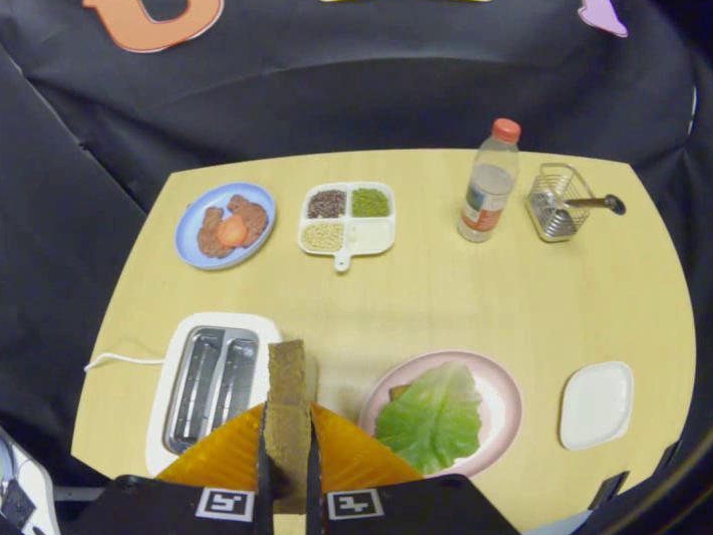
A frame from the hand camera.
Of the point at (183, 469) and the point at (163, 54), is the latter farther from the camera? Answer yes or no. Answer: yes
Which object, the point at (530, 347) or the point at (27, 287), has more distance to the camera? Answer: the point at (27, 287)
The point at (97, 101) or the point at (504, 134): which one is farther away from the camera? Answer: the point at (97, 101)
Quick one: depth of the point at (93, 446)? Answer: 325 mm
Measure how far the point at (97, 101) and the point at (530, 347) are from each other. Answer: 1054 mm
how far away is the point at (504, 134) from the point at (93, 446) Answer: 814 mm
